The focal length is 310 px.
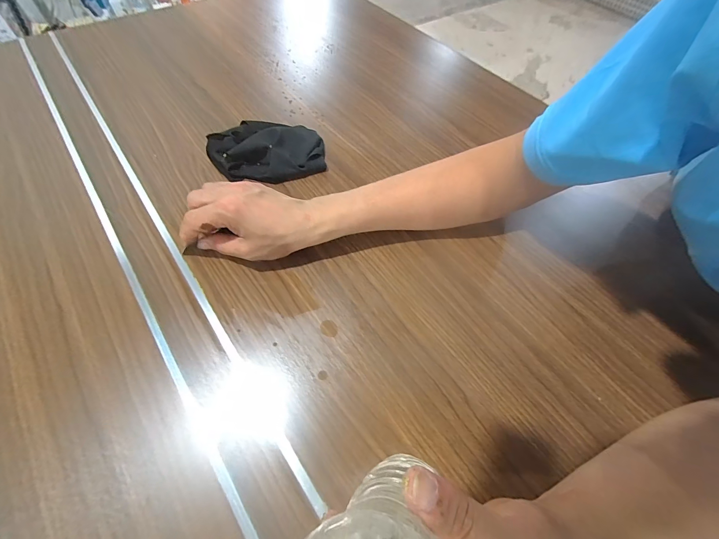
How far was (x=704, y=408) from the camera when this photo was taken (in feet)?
0.82

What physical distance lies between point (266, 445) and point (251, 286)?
156 millimetres

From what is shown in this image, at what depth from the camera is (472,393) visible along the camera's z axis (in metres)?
0.29

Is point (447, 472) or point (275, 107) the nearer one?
point (447, 472)

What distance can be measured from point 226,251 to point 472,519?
30.5cm

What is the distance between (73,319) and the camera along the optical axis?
0.31 m

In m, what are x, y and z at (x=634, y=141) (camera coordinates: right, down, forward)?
(0.201, -0.094, 0.226)

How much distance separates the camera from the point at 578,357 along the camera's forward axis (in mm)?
315

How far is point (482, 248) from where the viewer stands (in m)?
0.38

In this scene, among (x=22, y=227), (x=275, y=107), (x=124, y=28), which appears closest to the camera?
(x=22, y=227)

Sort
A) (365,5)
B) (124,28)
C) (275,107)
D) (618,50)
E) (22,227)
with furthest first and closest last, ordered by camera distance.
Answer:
(365,5), (124,28), (275,107), (22,227), (618,50)

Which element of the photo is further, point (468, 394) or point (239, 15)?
point (239, 15)

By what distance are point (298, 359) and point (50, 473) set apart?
8.15 inches

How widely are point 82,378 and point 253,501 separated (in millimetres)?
193

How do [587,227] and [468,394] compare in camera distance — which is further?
[587,227]

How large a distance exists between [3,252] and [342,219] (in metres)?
0.38

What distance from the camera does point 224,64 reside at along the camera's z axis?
57.2cm

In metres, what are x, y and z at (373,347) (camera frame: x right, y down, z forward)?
(0.014, 0.079, 0.311)

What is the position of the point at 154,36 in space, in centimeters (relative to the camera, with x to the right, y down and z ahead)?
(-41.0, -46.7, 62.0)

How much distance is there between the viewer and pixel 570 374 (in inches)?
12.06

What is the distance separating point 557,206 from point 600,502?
1.164 feet

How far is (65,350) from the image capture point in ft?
0.96

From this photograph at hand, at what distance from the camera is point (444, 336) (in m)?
0.32
